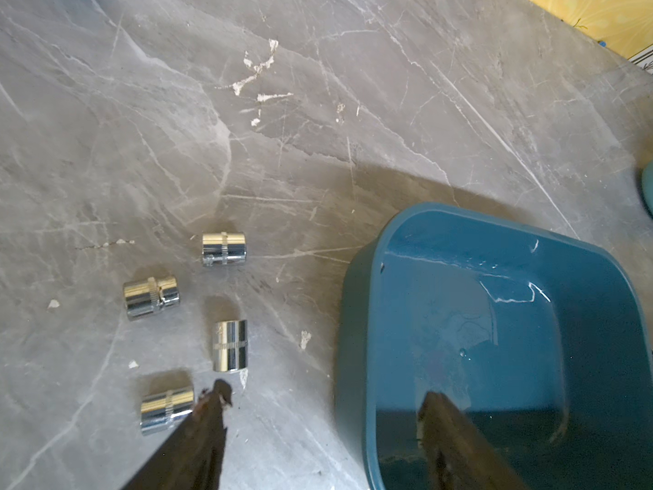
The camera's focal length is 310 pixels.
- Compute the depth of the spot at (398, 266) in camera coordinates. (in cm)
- 23.9 cm.
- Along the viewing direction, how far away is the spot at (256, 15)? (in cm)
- 23.8 cm.
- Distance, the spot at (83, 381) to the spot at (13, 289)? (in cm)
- 5.6 cm.
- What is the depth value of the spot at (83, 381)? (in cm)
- 15.6 cm.
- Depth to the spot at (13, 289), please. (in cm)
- 15.2 cm.
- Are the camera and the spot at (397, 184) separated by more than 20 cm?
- Yep.
